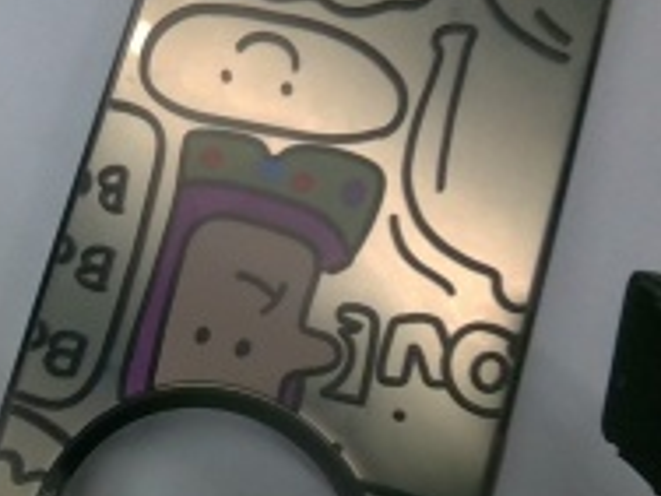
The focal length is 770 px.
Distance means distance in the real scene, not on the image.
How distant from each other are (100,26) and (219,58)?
2.9 cm

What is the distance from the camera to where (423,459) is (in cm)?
12.2

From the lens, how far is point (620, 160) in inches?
5.57

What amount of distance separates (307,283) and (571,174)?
46mm

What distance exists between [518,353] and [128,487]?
69 mm

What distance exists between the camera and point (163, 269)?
125 millimetres

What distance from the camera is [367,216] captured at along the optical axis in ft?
0.417

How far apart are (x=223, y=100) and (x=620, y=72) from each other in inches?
2.75

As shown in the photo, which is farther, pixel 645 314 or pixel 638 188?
pixel 638 188

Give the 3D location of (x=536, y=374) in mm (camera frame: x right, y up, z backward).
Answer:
(33, -21, -135)

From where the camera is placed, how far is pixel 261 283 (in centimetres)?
12.5

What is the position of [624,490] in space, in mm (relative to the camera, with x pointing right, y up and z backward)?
(47, -39, -133)

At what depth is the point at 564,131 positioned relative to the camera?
0.428 ft

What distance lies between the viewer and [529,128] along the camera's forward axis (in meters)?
0.130

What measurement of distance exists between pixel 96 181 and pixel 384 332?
0.179 ft

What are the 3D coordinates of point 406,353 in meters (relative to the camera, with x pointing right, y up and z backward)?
(0.011, -0.017, -0.124)

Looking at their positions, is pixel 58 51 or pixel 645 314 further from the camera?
pixel 58 51

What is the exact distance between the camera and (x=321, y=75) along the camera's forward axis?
131mm

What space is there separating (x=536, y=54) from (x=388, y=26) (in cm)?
2.4

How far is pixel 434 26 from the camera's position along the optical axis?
0.434ft
